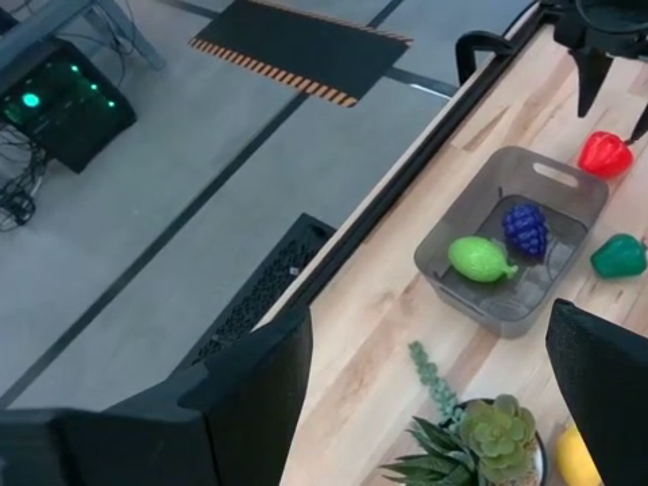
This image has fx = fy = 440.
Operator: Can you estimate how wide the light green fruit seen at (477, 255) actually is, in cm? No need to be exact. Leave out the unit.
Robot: 5
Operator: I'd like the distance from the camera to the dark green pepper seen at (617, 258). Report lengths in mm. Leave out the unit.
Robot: 463
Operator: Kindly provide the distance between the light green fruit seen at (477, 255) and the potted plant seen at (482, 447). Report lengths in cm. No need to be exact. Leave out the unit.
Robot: 21
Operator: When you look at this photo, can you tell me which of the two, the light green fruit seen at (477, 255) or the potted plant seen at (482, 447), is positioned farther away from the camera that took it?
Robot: light green fruit
